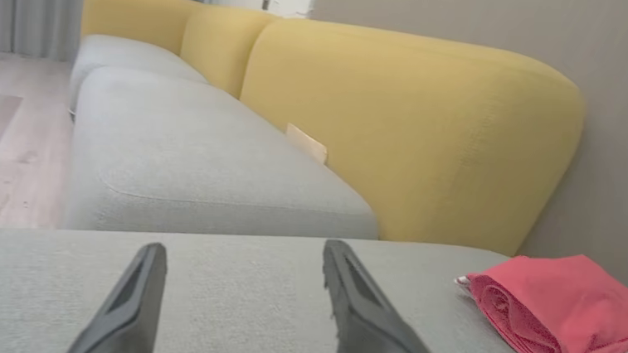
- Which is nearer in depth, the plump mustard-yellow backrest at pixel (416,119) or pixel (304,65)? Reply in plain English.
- That's the plump mustard-yellow backrest at pixel (416,119).
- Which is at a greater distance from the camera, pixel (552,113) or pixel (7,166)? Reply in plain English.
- That would be pixel (7,166).
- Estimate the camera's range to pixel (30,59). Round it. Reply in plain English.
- Around 285 centimeters.
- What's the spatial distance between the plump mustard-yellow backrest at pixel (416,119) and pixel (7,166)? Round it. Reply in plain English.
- Close to 126 centimeters.
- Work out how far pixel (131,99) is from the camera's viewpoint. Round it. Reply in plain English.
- The camera is 99 centimeters from pixel (131,99).
